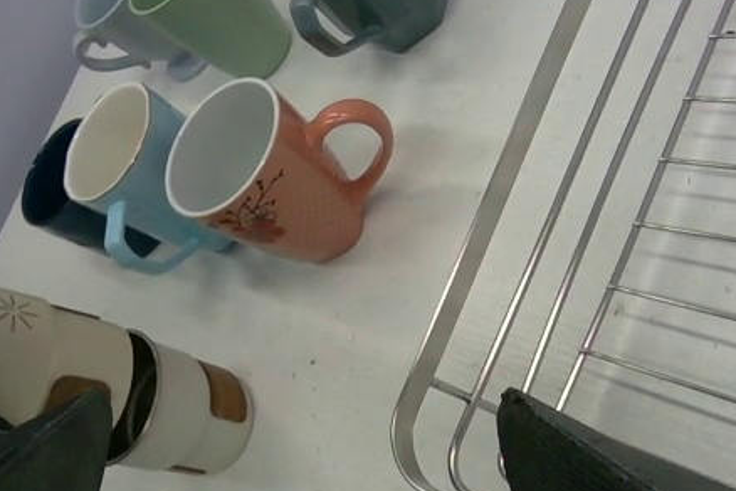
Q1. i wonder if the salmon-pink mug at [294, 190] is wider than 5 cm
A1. Yep.

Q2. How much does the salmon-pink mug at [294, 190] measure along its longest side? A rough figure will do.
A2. Around 11 cm.

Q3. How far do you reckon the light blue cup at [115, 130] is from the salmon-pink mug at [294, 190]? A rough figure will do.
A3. Around 16 cm.

